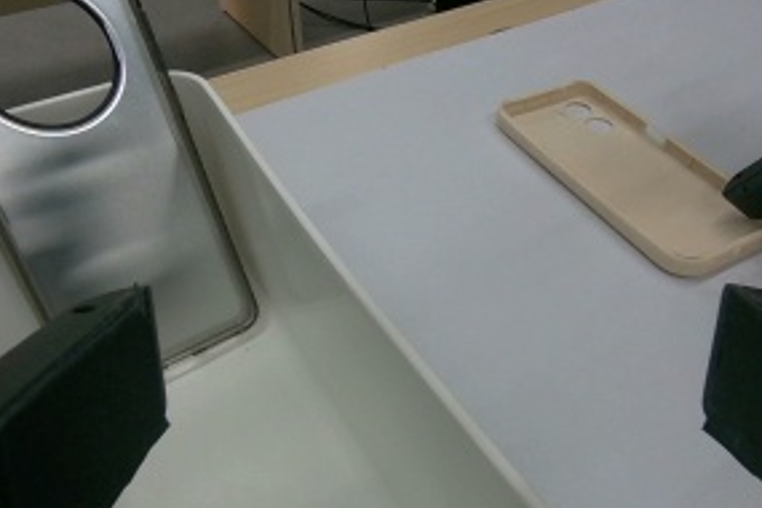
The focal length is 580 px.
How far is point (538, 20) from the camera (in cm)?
55.0
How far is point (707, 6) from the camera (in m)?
0.518
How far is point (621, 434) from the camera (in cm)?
23.1
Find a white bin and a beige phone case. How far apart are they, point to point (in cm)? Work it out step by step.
White bin: at (356, 292), depth ≈ 15.5 cm
Beige phone case: at (637, 172), depth ≈ 34.7 cm
Difference in the image plane ≈ 17.0 cm
Depth difference = 34.7 − 15.5 = 19.2 cm
Straight-line distance = √(difference in the image plane² + depth difference²) = √(17.0² + 19.2²) = 25.6 cm
